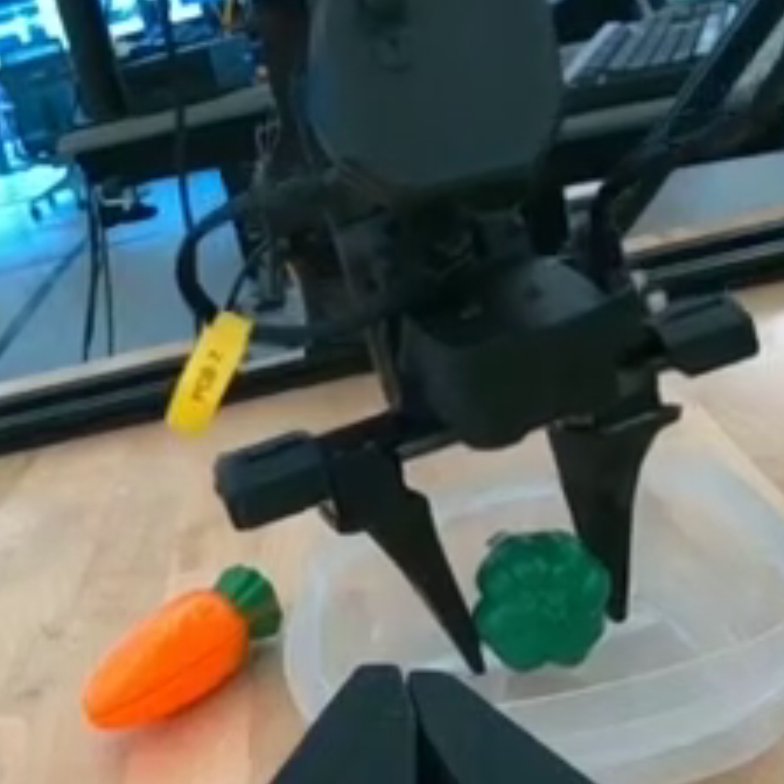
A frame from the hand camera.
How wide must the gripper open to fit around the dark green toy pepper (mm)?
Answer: 43 mm
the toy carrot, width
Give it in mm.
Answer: 37 mm
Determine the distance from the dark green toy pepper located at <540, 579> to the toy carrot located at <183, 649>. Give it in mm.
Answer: 144 mm
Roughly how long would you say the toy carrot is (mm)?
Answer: 90 mm
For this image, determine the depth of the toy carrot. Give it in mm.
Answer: 445 mm
